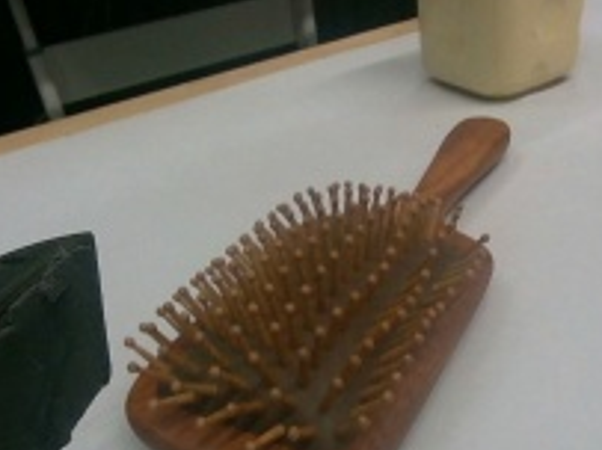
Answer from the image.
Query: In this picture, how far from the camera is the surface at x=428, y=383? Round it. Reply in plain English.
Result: Along the camera's viewing axis, the surface at x=428, y=383 is 19 cm out.
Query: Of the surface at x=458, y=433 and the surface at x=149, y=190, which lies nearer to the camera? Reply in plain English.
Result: Between the surface at x=149, y=190 and the surface at x=458, y=433, the nearer to the camera turns out to be the surface at x=458, y=433.
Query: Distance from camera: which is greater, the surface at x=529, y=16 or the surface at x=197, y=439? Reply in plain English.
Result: Measured from the camera, the farther of the surface at x=529, y=16 and the surface at x=197, y=439 is the surface at x=529, y=16.
